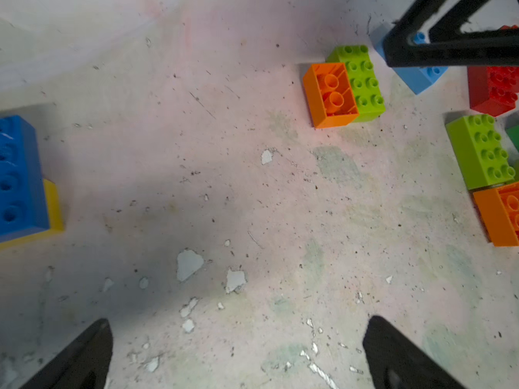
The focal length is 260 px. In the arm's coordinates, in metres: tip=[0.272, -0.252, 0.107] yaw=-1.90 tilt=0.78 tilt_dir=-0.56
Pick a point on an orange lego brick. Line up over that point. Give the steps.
Orange lego brick: pixel (330, 98)
Going straight down, the gripper lands at: (209, 288)
Gap right in the picture ≈ 0.098 m
Gap up in the picture ≈ 0.141 m
Picture right, in the arm's axes = (cos(yaw), sin(yaw)) = (cos(-1.90), sin(-1.90)) = (-0.323, -0.946)
Picture up, in the arm's axes = (-sin(yaw), cos(yaw)) = (0.946, -0.323)
Move = gap right * picture right + gap up * picture up = 0.098 * (-0.323, -0.946) + 0.141 * (0.946, -0.323) = (0.102, -0.138) m
Target = tip + move = (0.272, -0.252) + (0.102, -0.138) = (0.374, -0.390) m
Distance to move = sqrt(0.102^2 + (-0.138)^2) = 0.172 m
Lined up to begin with (within 0.02 m)? 0.172 >= 0.02, so no
